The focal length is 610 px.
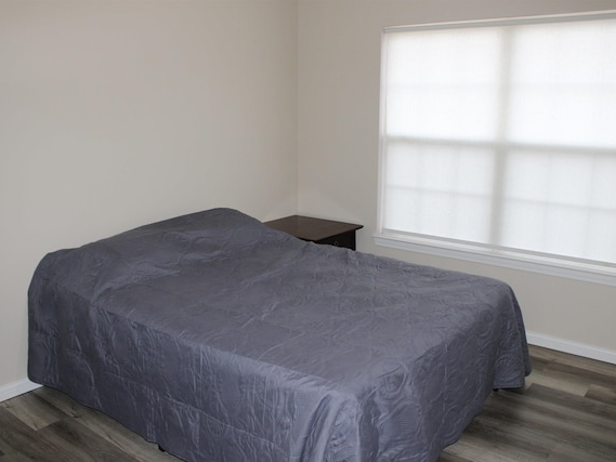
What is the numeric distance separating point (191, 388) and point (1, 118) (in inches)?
62.1

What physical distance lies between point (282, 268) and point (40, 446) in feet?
4.54

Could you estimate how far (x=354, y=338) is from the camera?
234cm

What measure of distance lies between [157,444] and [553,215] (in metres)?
2.51

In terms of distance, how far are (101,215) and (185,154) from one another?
0.69m

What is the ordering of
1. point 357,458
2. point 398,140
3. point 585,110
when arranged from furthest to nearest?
point 398,140 → point 585,110 → point 357,458

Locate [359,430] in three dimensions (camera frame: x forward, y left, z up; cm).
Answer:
(192, -17, -63)

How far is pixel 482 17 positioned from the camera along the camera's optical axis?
357 centimetres

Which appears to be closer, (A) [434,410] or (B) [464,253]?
(A) [434,410]

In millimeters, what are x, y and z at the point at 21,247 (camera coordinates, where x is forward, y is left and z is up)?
(3003, 1411, -80)

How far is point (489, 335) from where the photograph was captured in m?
2.71

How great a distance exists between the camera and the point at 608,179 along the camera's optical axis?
3.34 metres

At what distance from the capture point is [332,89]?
4.34 meters

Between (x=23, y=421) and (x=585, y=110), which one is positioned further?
(x=585, y=110)

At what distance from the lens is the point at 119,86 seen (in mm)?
3321

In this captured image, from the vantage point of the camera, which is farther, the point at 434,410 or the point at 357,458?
the point at 434,410

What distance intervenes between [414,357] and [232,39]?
101 inches

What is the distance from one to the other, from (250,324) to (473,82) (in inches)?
86.6

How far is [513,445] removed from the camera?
265 cm

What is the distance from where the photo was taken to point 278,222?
14.6ft

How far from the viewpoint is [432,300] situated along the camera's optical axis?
108 inches

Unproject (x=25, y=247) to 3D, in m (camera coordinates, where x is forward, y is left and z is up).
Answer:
(3.02, 1.40, -0.08)

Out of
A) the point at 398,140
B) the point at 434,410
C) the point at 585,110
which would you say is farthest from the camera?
the point at 398,140
